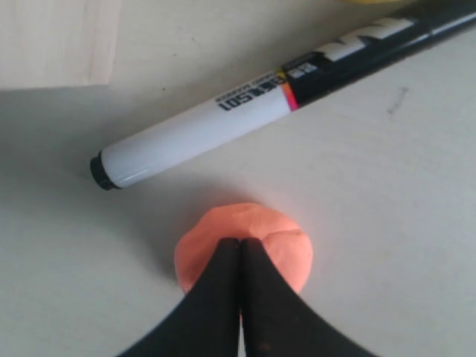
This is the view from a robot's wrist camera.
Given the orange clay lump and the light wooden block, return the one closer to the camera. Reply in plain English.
Between the light wooden block and the orange clay lump, the nearer to the camera turns out to be the light wooden block.
